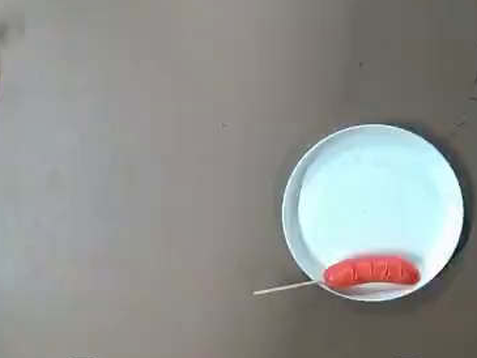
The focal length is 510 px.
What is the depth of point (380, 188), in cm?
52.8
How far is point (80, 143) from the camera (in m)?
0.552
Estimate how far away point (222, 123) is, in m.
0.537
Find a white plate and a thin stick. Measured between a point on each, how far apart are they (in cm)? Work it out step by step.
White plate: pixel (373, 191), depth: about 52.9 cm
Thin stick: pixel (311, 282), depth: about 54.7 cm
Offset across the image: about 11.7 cm
Depth offset = 54.7 - 52.9 = 1.8 cm
Total distance = sqrt(offset across the image^2 + depth offset^2) = sqrt(11.7^2 + 1.8^2) = 11.8 cm
